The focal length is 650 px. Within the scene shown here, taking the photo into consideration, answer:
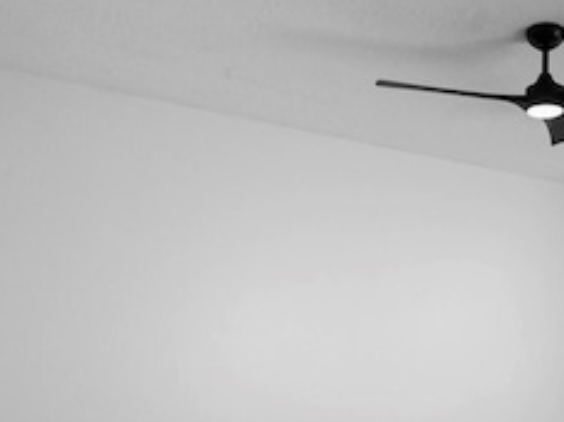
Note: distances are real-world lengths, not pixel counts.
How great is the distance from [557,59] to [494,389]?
277 cm

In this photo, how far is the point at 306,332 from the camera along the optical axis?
417cm

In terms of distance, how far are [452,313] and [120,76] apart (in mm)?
2545

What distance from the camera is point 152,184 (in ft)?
12.9

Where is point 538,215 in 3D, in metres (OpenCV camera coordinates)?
(2.07, 0.01, 5.07)

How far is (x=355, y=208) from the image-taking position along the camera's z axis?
174 inches

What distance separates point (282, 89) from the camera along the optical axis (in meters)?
3.65

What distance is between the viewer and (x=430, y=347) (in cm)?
452

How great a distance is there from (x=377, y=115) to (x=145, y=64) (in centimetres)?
121

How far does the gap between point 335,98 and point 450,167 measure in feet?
4.71

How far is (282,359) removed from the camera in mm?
4082

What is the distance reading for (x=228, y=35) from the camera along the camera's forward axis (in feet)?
10.2

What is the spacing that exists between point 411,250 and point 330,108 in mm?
1227

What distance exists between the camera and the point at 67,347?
3656 mm

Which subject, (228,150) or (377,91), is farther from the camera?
(228,150)

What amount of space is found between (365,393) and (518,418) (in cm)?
144

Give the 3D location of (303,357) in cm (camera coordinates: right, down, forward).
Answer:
(15, 92, 414)

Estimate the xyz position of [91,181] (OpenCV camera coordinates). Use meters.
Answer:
(-0.89, -0.11, 3.83)

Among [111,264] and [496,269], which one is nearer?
[111,264]

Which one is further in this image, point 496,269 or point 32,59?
point 496,269

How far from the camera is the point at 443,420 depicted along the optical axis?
4.47 meters
